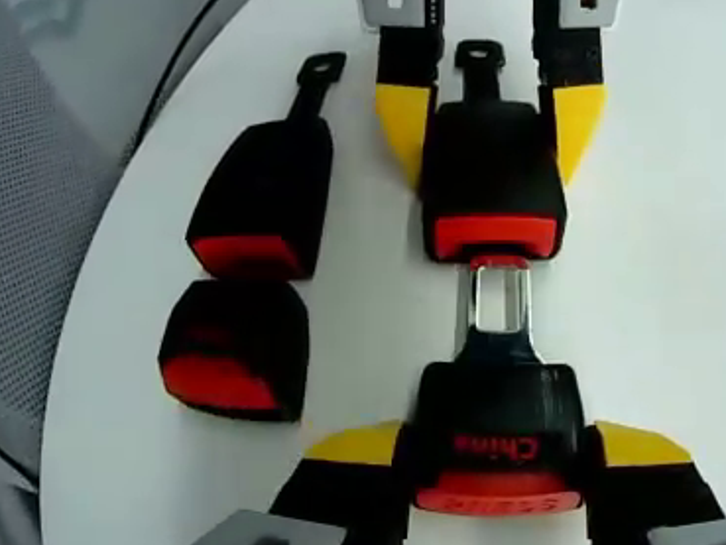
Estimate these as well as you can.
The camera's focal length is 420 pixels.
[request] i need the depth for the spot at pixel 679,396
[reply] 116 mm
[request] How far back from the lens is the spot at pixel 309,396?
[reply] 151 mm
[request] Depth to the spot at pixel 390,331, please.
[reply] 156 mm
[request] How far from the camera would you say the spot at pixel 321,40 is?
[reply] 265 mm
[request] The spot at pixel 695,205 and the spot at pixel 353,453: which one is nearer to the camera?
[reply] the spot at pixel 353,453
[request] depth of the spot at pixel 400,244
[reply] 173 mm
[request] Estimate, in the real 3D scene, the distance from the spot at pixel 695,205 to the spot at pixel 309,396.
[reply] 190 mm
